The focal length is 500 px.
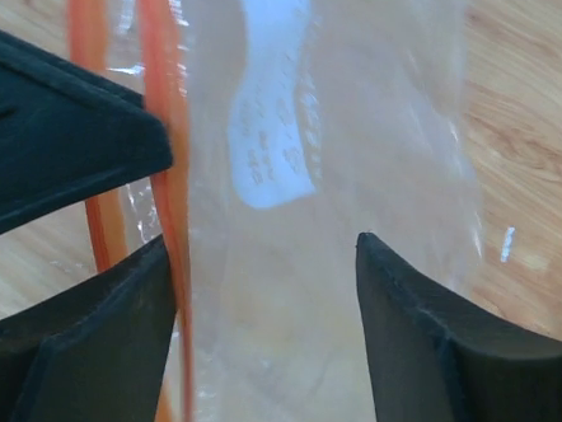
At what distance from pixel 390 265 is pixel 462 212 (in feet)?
0.83

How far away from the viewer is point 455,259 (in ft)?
1.12

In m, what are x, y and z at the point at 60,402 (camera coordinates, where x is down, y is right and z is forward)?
(0.027, -0.031, 0.072)

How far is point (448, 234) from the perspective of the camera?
0.34m

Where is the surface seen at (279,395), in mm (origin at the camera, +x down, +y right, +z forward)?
(115, -1, 315)

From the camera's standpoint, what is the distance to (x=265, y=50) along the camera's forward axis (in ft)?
1.16

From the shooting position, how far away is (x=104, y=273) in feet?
0.36

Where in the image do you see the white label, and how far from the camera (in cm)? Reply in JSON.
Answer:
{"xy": [275, 134], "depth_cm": 34.3}

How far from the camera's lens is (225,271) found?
0.33 meters

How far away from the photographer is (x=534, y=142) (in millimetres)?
362

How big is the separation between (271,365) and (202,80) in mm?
198

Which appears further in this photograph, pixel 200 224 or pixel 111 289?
pixel 200 224

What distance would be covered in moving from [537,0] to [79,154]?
40.7 centimetres

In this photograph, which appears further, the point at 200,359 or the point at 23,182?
the point at 200,359

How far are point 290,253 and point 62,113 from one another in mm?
237

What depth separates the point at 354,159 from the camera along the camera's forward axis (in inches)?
13.59

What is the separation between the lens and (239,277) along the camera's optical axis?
0.33m

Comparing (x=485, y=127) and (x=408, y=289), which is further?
(x=485, y=127)

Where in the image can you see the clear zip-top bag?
[396, 172]
